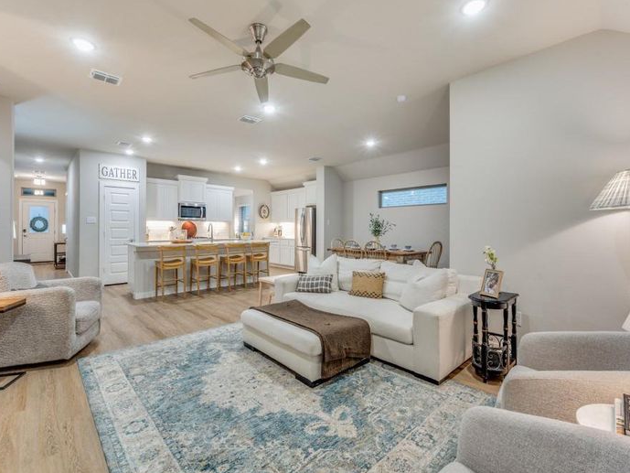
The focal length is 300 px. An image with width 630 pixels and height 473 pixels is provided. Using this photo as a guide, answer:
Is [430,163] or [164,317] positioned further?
[430,163]

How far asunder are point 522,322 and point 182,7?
3.99 m

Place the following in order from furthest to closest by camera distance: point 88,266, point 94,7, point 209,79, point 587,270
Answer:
point 88,266 > point 209,79 > point 587,270 > point 94,7

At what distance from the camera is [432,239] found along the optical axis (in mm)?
6887

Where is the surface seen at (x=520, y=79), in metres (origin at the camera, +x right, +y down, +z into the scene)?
(1.98, -1.52, 2.88)

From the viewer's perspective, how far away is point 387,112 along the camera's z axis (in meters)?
4.28

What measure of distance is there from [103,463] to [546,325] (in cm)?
349

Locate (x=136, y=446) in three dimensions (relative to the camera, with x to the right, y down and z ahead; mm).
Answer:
(-1046, 1221, 1763)

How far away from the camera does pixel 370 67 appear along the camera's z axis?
306 cm

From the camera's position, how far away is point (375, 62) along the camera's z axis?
2.97m

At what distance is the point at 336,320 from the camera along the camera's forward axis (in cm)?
276

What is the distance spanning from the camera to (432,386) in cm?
245

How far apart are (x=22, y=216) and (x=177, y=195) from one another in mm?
6580

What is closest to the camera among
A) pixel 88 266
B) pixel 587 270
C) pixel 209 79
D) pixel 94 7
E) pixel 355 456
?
pixel 355 456

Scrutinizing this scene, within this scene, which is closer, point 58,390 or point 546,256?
point 58,390

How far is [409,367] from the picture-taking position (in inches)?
104

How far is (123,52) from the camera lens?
2.73 meters

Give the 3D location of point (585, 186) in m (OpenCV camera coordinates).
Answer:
(2.30, -0.43, 2.58)

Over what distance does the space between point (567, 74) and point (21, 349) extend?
211 inches

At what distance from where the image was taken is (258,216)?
976 centimetres

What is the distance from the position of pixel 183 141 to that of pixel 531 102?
5.36m

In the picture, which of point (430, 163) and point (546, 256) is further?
point (430, 163)

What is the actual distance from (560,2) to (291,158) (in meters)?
5.43
